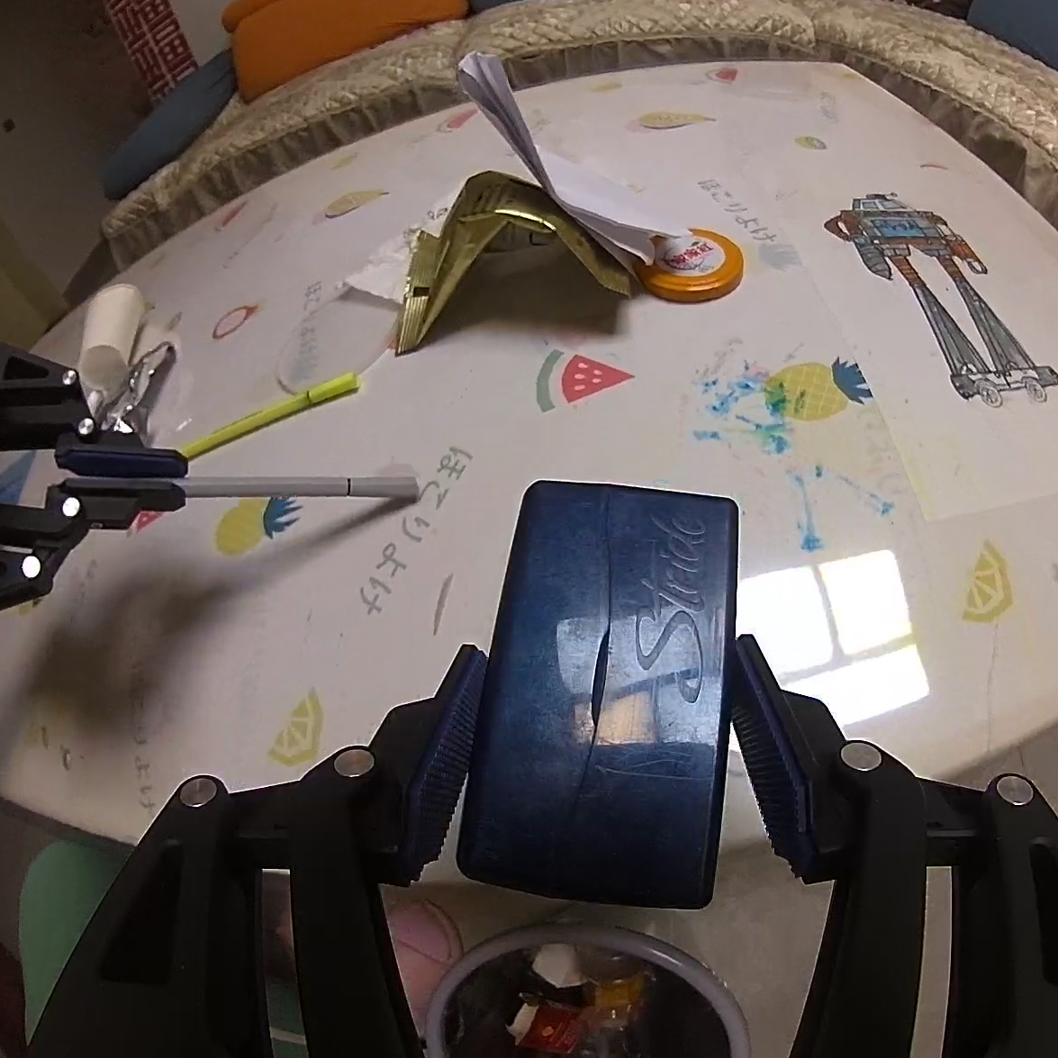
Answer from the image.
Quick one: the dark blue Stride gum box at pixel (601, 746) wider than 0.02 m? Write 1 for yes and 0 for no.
1

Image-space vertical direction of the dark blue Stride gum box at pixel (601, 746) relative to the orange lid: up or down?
down

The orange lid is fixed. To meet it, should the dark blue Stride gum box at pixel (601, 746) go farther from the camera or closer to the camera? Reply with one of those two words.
farther

